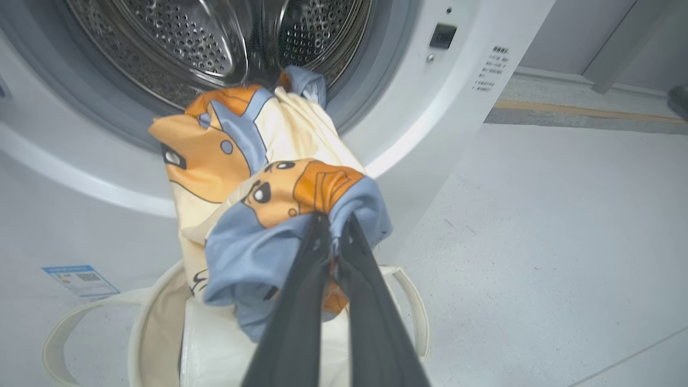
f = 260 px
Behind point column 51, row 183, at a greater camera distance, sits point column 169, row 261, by 12cm.
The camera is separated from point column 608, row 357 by 55cm.
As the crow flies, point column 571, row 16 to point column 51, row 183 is 199cm.
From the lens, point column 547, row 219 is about 86cm away.
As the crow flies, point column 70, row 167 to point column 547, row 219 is 115cm.
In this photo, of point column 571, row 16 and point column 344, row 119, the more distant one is point column 571, row 16.
